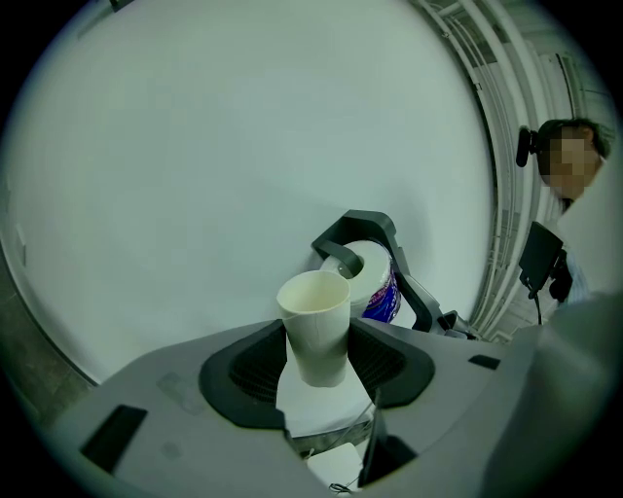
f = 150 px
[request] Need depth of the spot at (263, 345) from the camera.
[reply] 2.4 inches from the camera.
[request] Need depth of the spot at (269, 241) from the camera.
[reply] 8.9 inches from the camera.
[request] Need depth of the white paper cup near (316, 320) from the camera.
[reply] 2.6 inches from the camera.
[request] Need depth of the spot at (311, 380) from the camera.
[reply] 3.5 inches from the camera.
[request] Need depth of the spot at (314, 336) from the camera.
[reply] 2.8 inches from the camera.
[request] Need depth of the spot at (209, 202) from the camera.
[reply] 7.0 inches from the camera.
